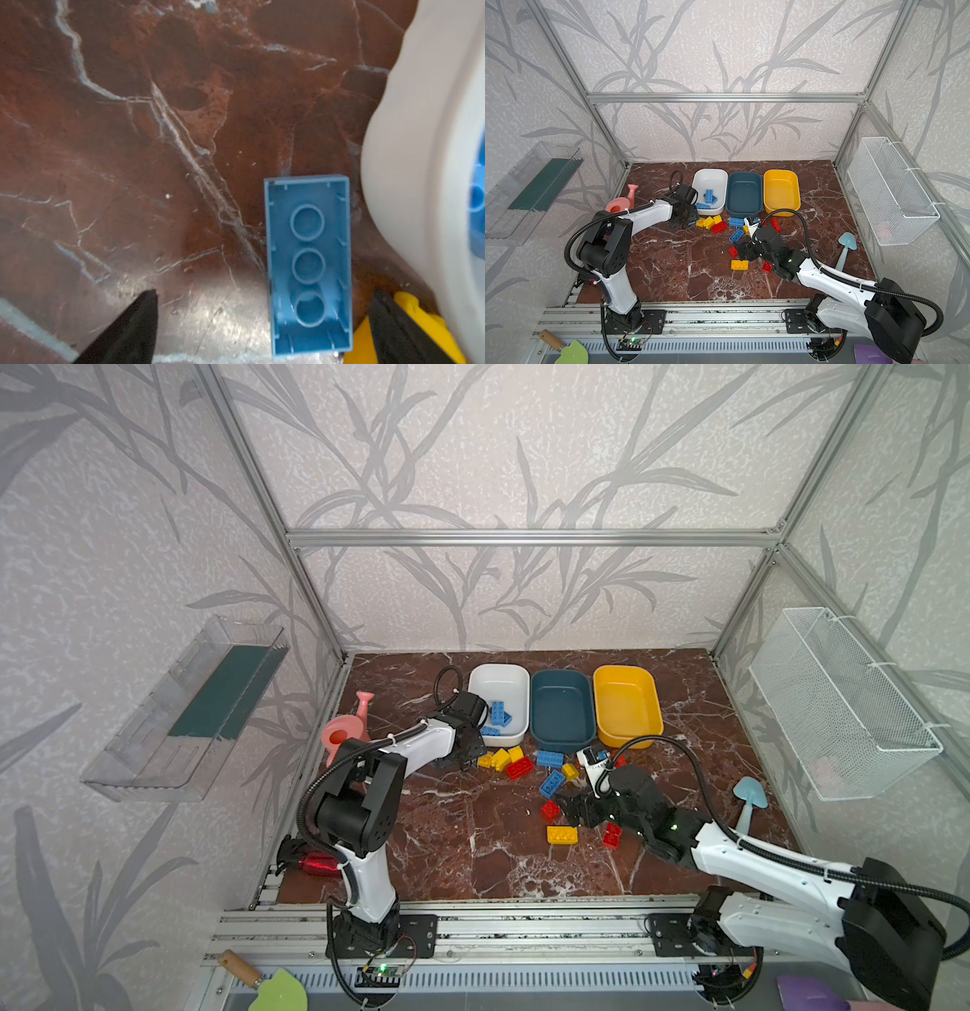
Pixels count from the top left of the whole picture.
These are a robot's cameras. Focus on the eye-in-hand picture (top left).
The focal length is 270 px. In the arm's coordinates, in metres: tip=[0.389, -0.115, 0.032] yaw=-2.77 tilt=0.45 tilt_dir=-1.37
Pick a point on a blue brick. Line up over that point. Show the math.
Blue brick: at (309, 268)
Going straight down, the gripper lands at: (258, 279)
Gap right in the picture ≈ 0.019 m
Gap up in the picture ≈ 0.009 m
Picture right, in the arm's axes = (cos(yaw), sin(yaw)) = (cos(-2.77), sin(-2.77)) = (-0.932, -0.363)
Picture up, in the arm's axes = (-sin(yaw), cos(yaw)) = (0.363, -0.932)
Move = gap right × picture right + gap up × picture up = 0.019 × (-0.932, -0.363) + 0.009 × (0.363, -0.932) = (-0.014, -0.015) m
Target = tip + move = (0.389, -0.115) + (-0.014, -0.015) = (0.375, -0.130) m
Distance to move = √((-0.014)² + (-0.015)²) = 0.021 m
Lined up to begin with (within 0.02 m)? 0.021 ≥ 0.02, so no
